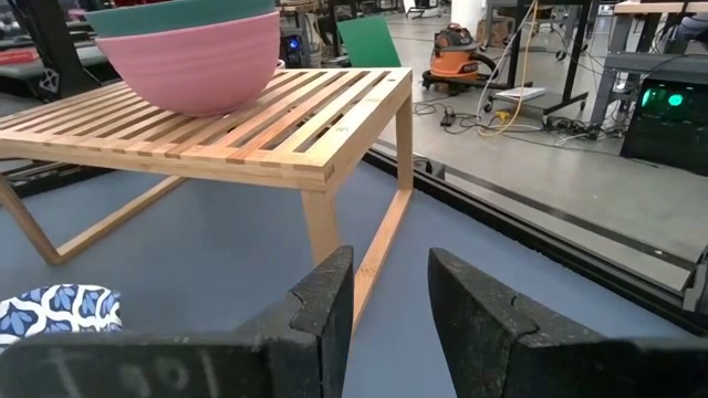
- Is the point at (365, 253) more in the foreground than the point at (466, 102)?
A. No
B. Yes
- B.
- how far away is the point at (228, 113) from the camera in this shot
A. 62 centimeters
B. 33 centimeters
- B.
- From where the camera sits, does the point at (260, 321) lie nearer than the point at (302, 266)?
A. No
B. Yes
- B.
- What's the depth of the point at (300, 25) in this frame?
A. 349 centimeters
B. 199 centimeters
C. 611 centimeters
D. 1073 centimeters
- A.
- So how far is the point at (302, 266) from the point at (260, 321)?
A. 21 centimeters
B. 34 centimeters
- B.
- From this vantage point, how far off is the point at (293, 34)?
A. 1327 centimeters
B. 172 centimeters
C. 340 centimeters
D. 672 centimeters
- C.
